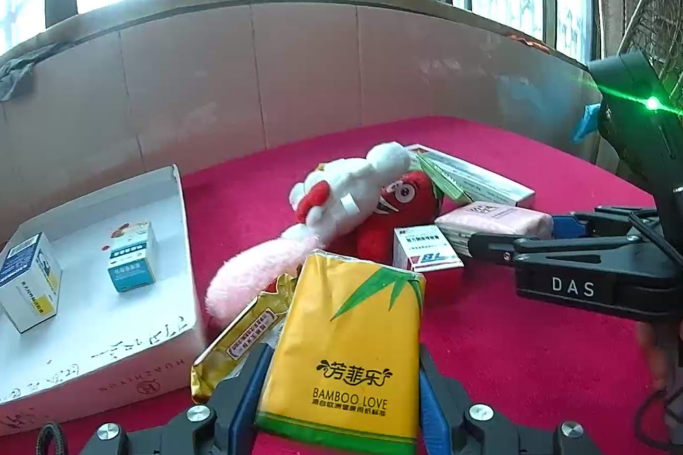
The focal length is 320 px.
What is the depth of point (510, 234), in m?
0.170
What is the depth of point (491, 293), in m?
0.208
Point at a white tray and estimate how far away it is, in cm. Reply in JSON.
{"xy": [112, 349], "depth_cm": 17.5}
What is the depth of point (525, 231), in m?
0.167
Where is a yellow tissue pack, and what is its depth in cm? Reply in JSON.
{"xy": [340, 387], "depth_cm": 9.2}
